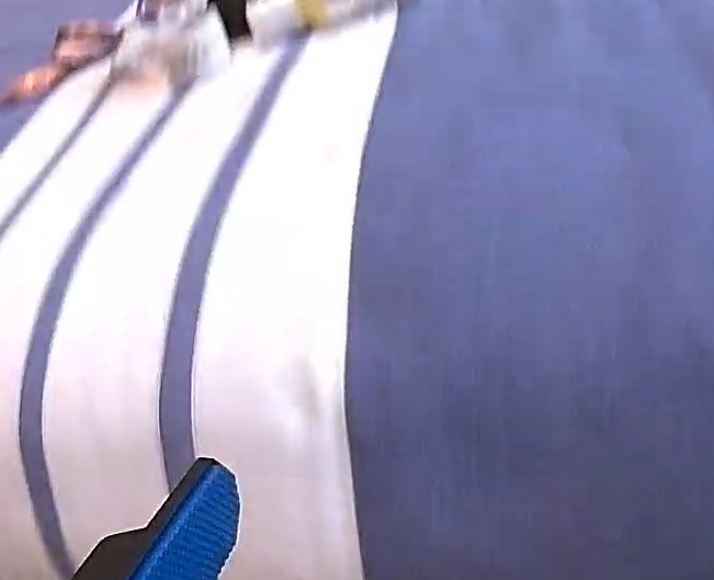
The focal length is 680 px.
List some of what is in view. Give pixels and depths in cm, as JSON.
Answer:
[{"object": "reddish strip", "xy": [42, 77], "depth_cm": 36.6}]

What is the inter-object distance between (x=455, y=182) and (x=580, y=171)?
0.04 m

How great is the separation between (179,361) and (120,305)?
0.03 metres

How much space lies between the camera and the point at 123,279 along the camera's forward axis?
0.670ft

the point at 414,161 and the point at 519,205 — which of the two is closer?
the point at 519,205

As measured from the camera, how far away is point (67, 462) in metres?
0.18

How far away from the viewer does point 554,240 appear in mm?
173

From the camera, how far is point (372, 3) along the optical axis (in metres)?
0.31

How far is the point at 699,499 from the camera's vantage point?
0.14 metres

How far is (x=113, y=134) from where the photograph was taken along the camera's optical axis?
285 mm

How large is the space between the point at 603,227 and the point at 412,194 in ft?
0.19

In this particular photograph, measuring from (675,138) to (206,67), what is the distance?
0.700 ft

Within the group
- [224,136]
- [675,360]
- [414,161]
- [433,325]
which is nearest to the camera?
[675,360]

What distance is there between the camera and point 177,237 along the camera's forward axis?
8.30 inches

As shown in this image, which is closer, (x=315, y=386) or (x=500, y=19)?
(x=315, y=386)

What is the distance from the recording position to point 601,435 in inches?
5.79

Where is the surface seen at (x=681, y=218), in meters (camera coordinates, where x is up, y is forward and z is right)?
(0.020, 0.167, 0.087)

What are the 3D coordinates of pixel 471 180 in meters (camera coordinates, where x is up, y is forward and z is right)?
(0.032, 0.196, 0.033)
